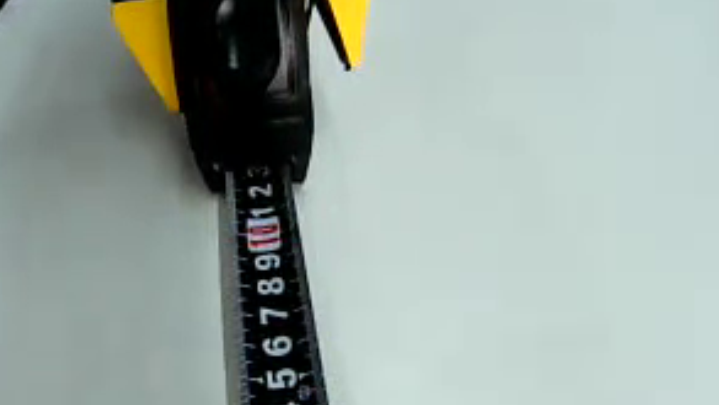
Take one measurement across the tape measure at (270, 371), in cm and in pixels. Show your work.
Actual size ≈ 2.4 cm
Endpoints: (230, 378), (320, 363)
Size in the image = √((320 - 230)² + (378 - 363)²) = 91 px
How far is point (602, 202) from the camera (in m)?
0.186
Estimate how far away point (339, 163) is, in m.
0.200
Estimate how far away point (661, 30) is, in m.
0.279
